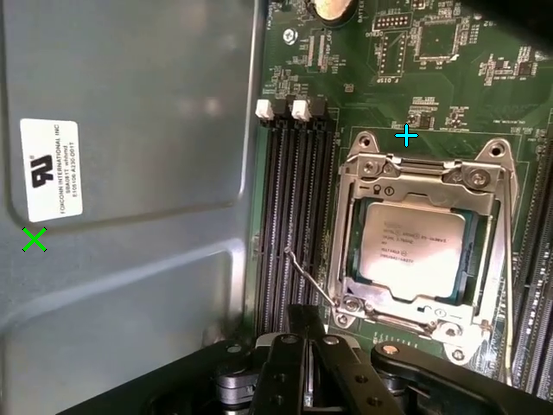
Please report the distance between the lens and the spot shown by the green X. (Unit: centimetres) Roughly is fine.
10 cm

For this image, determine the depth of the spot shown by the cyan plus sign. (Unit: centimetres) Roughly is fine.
16 cm

